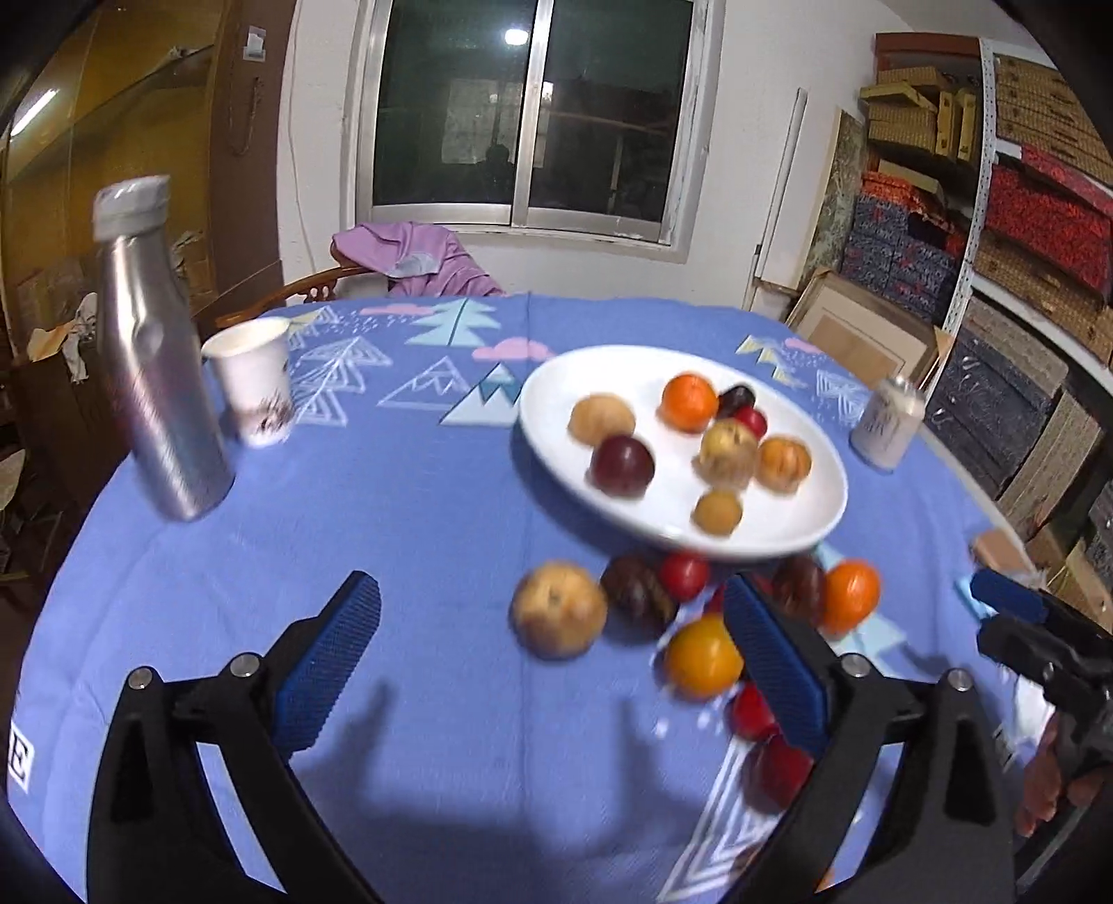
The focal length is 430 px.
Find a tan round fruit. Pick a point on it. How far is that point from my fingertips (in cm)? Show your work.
Where the fingertips would meet: at (548, 569), depth ≈ 13.1 cm
Tan round fruit: at (558, 610), depth ≈ 17.8 cm
Ahead = object depth − fingertip depth = 17.8 − 13.1 = 4.7 cm
Right of the fingertips ≈ 0.4 cm
Down from the fingertips ≈ 3.1 cm
Distance = √(ahead² + right² + down²) = √(4.7² + 0.4² + 3.1²) = 5.6 cm
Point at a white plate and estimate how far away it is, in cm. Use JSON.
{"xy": [778, 526], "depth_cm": 26.3}
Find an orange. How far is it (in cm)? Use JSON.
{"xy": [701, 654], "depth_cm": 16.1}
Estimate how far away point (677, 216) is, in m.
1.33
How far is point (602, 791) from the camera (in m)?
0.14
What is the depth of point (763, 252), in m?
1.32
